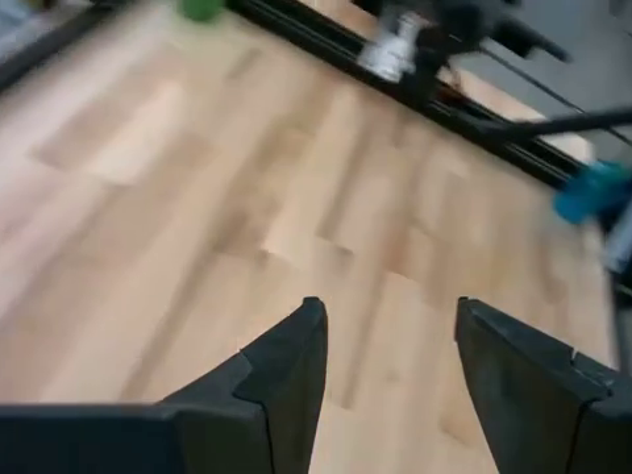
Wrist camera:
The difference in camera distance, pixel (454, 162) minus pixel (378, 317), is 17 centimetres.
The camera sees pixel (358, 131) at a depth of 56 centimetres.
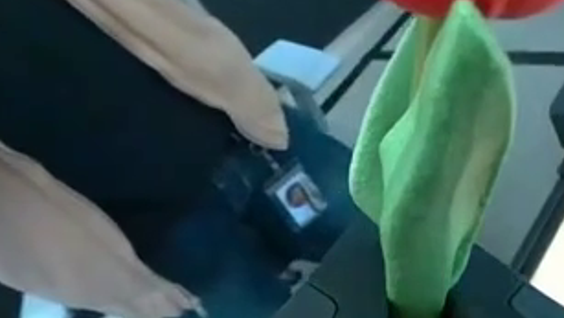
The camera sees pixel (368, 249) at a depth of 8 centimetres.
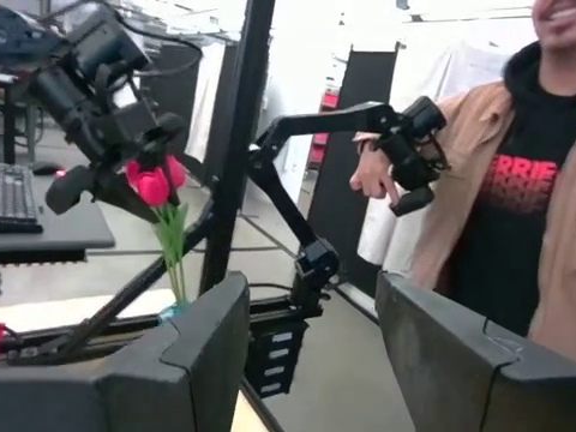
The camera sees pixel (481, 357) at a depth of 6 centimetres.
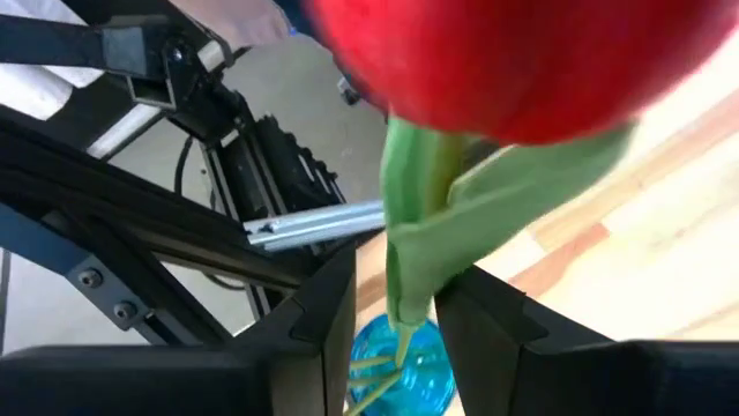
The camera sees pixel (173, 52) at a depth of 37 centimetres.
